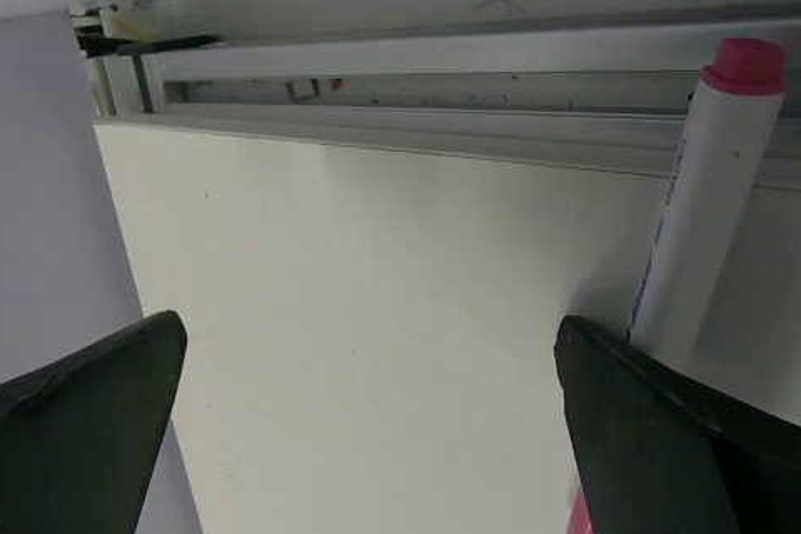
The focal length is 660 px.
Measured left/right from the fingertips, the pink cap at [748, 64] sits 5.8 cm to the right.
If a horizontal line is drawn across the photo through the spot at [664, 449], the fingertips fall above it.
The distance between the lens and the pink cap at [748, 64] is 9.6 cm.
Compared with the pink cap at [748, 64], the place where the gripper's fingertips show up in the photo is lower.
